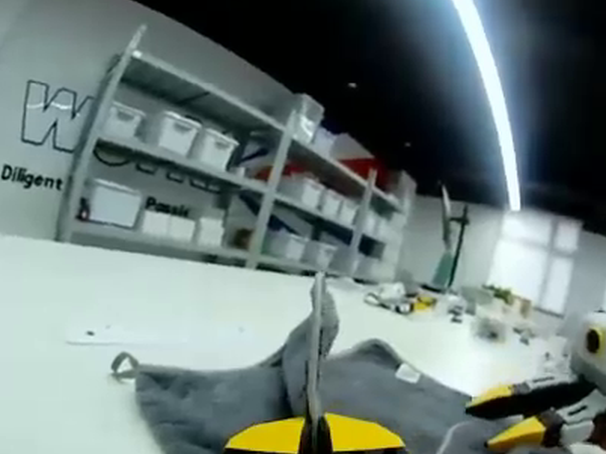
distance from camera to point (41,261):
0.48 m.
nearer item, point (475,148) vs point (505,64):
Point (505,64).
Euclidean point (41,261)–point (85,367):
0.43 m.
